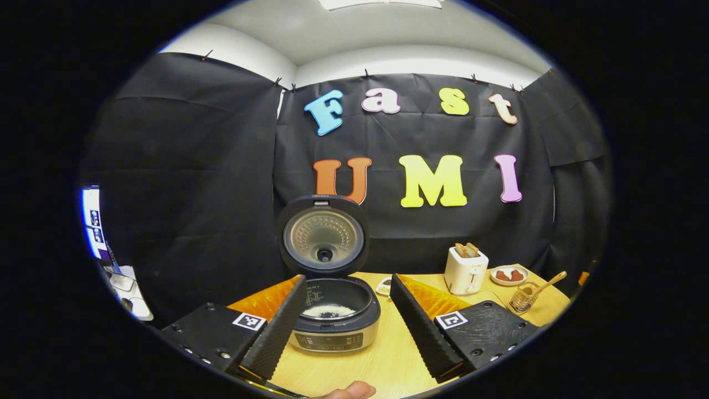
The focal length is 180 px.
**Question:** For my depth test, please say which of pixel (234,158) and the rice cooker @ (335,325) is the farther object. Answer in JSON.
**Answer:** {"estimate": "pixel (234,158)"}

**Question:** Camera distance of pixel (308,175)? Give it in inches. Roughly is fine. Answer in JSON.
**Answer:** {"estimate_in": 39}

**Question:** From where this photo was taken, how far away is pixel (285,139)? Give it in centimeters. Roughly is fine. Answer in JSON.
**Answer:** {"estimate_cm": 101}

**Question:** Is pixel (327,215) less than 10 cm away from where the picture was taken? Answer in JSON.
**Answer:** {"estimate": false}

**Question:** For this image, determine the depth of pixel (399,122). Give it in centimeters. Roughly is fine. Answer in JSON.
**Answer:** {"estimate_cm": 86}

